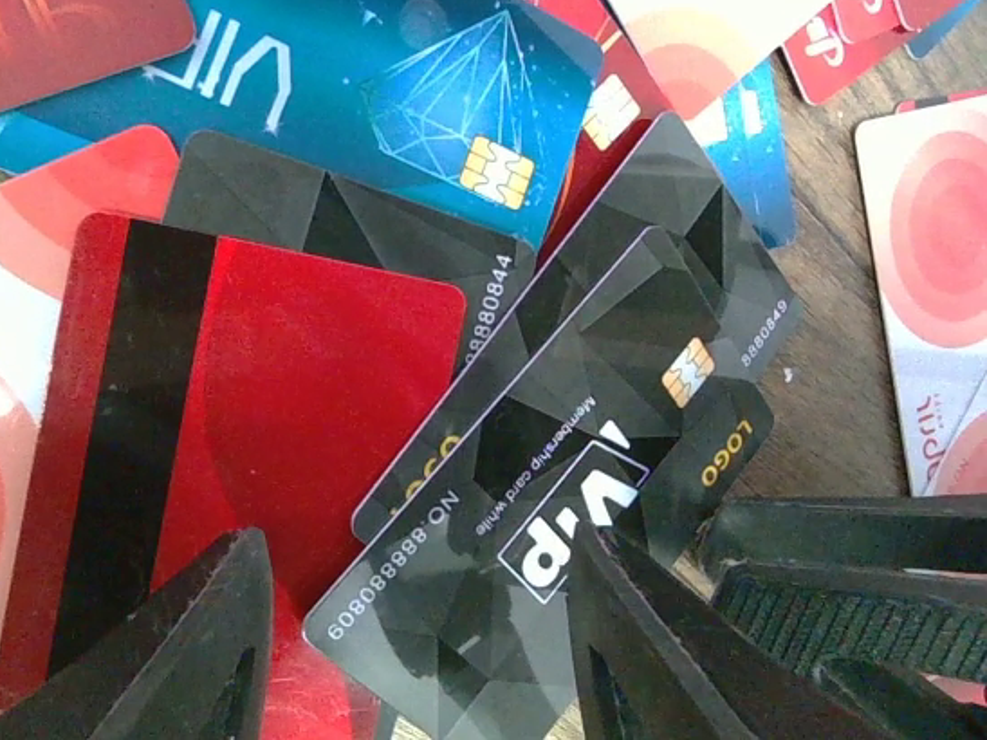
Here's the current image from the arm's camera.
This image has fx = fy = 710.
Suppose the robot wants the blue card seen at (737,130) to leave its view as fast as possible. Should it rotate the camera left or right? left
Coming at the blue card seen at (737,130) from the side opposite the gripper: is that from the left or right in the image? right
